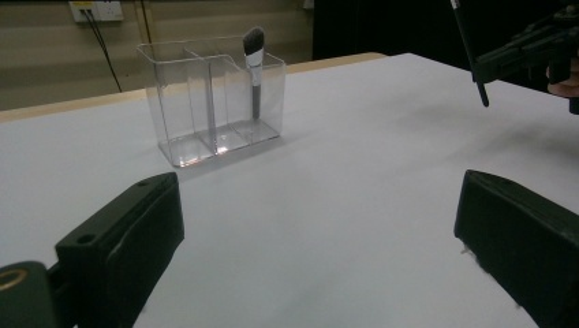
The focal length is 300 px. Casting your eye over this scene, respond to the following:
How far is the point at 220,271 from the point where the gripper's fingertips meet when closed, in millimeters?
118

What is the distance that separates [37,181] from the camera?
25.8 centimetres

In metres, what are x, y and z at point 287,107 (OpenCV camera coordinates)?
(-0.004, -0.079, 0.414)

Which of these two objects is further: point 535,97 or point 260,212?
point 535,97

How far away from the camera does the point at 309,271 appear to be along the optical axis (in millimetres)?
200

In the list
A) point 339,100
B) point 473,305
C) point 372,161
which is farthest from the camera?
point 339,100

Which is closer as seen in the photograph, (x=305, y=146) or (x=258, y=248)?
(x=258, y=248)

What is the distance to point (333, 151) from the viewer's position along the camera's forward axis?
0.328 meters

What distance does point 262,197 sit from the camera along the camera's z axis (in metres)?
0.258

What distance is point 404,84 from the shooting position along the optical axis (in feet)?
1.723

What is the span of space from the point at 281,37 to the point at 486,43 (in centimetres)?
112.6

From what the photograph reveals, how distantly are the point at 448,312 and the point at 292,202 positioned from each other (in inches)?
5.27

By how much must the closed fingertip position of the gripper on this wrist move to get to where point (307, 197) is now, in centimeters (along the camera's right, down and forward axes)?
(0.6, 2.2, 14.8)

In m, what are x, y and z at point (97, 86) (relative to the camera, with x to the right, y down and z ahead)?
(-0.838, -0.336, 1.280)

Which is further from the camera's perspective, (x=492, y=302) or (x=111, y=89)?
(x=111, y=89)

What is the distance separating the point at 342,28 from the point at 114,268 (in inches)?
62.90

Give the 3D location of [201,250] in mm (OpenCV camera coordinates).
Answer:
(-63, 61, 209)

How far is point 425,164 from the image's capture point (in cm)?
31.7

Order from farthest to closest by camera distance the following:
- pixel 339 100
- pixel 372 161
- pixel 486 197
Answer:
pixel 339 100, pixel 372 161, pixel 486 197

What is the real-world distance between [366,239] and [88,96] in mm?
1445

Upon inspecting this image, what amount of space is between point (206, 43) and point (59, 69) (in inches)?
48.42

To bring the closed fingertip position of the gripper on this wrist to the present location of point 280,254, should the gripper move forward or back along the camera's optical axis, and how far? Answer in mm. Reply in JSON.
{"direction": "forward", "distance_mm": 96}

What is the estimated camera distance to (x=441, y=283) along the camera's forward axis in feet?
0.653

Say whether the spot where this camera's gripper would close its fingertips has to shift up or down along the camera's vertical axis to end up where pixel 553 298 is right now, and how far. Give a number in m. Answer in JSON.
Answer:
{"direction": "down", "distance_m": 0.020}

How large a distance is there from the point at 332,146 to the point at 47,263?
26.5 centimetres

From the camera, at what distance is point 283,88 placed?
311 millimetres

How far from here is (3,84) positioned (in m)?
1.081
